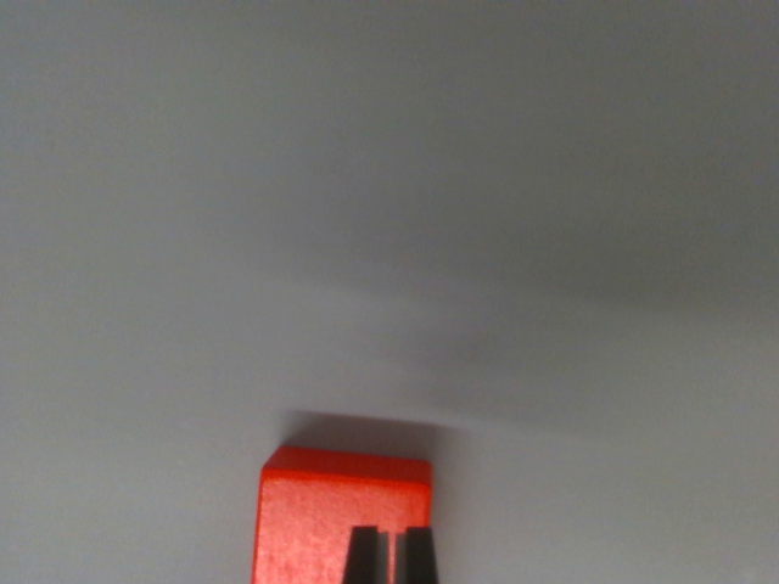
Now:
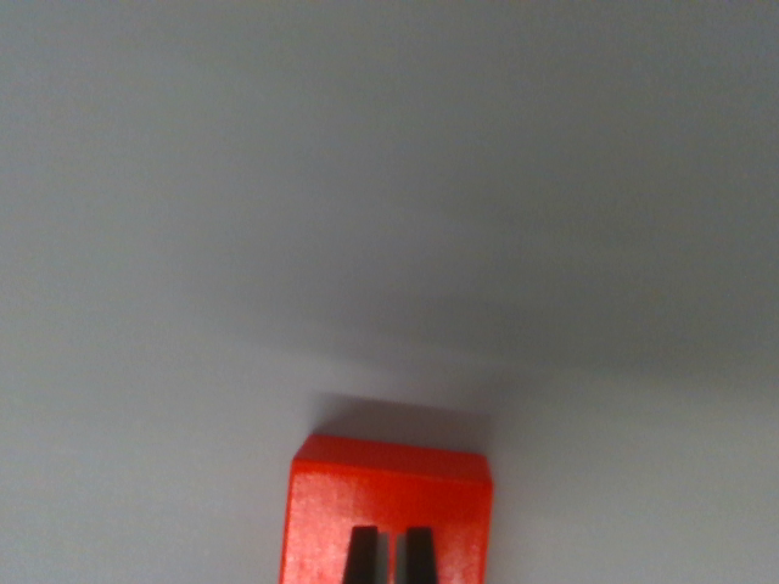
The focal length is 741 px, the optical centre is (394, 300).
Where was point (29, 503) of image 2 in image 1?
[35, 507]
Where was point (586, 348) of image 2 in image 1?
[514, 369]
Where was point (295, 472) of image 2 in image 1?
[264, 479]
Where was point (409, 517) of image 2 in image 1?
[360, 517]
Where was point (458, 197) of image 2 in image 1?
[404, 241]
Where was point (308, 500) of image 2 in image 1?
[275, 502]
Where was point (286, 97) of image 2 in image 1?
[256, 157]
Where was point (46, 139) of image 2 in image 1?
[49, 193]
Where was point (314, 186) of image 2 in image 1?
[281, 232]
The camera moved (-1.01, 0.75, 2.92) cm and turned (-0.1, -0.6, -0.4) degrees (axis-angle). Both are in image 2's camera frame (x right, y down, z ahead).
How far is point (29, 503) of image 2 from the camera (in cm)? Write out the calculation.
Match in image 1: (35, 507)
Lens distortion: small
With the camera's turn undone = (35, 507) rotated by (0.1, 0.6, 0.4) degrees = (43, 502)
Shift in x = 43 - 29 = 14 px
Pixels from centre = 43 - 394 = -351 px
Depth = (focal length * move right - pixels from centre * move ahead) / shift = (741 * (-1.01) - (-351) * 2.92) / 14 = (-748.41 - (-1024.92)) / 14 = 276.51 / 14 = 19.8 cm
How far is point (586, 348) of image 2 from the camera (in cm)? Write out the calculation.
Match in image 1: (514, 369)
Lens distortion: small
With the camera's turn undone = (514, 369) rotated by (0.1, 0.6, 0.4) degrees = (521, 369)
Shift in x = 521 - 586 = -65 px
Pixels from centre = 521 - 394 = 127 px
Depth = (focal length * move right - pixels from centre * move ahead) / shift = (741 * (-1.01) - 127 * 2.92) / (-65) = (-748.41 - 370.84) / (-65) = -1119.25 / (-65) = 17.2 cm
